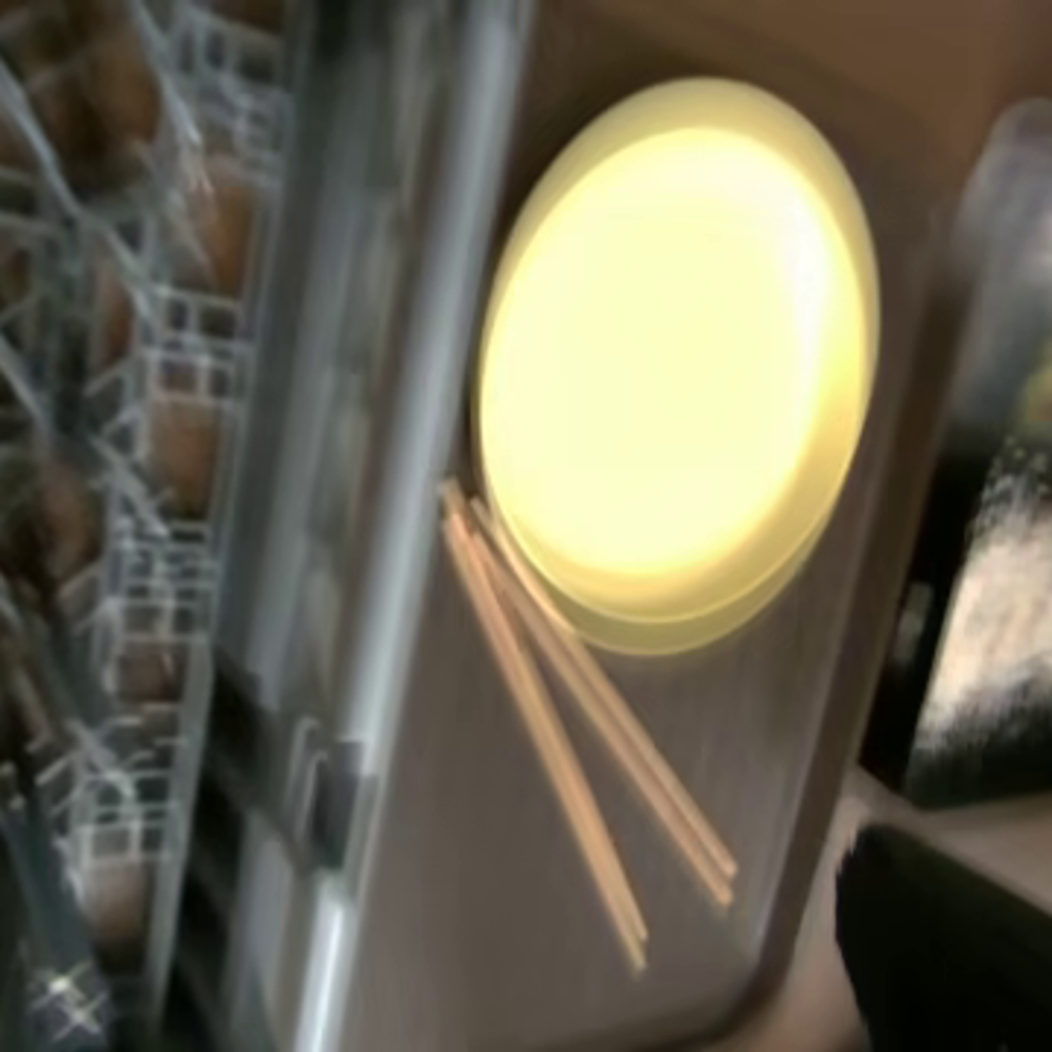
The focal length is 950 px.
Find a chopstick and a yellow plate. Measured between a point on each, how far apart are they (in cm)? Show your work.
Chopstick: pixel (509, 653), depth ≈ 34.5 cm
Yellow plate: pixel (676, 360), depth ≈ 34.8 cm
Difference in the image plane ≈ 12.3 cm
Depth difference = 34.8 − 34.5 = 0.3 cm
Total distance = √(difference in the image plane² + depth difference²) = √(12.3² + 0.3²) = 12.3 cm
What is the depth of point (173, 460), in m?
0.260
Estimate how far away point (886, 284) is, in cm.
40.1
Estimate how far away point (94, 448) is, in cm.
24.8
